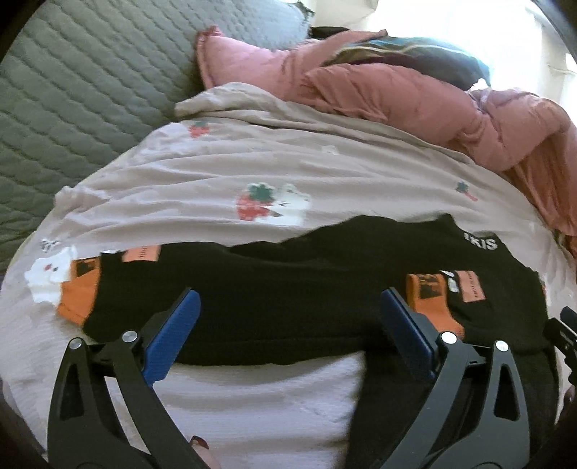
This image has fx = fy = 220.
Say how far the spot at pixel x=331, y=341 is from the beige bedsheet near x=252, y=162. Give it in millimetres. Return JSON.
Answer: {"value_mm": 268}
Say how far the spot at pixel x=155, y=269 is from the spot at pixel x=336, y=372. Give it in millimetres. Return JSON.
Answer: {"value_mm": 187}
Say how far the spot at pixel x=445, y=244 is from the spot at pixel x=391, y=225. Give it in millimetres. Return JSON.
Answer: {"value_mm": 89}
